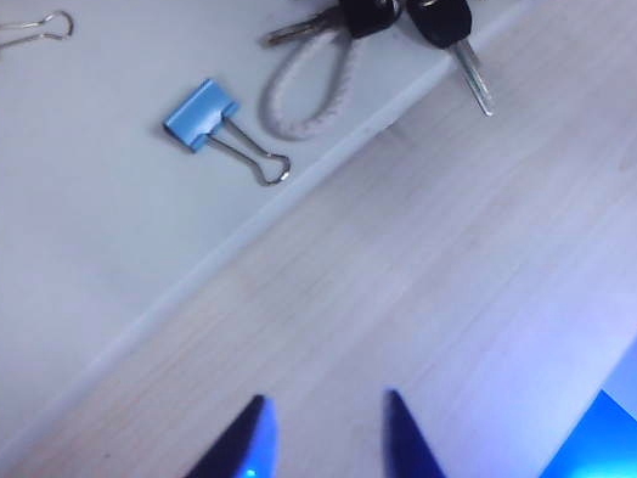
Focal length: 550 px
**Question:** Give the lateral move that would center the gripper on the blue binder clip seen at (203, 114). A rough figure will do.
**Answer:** 61 mm left

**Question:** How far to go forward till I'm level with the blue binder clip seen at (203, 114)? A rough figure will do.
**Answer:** approximately 132 mm

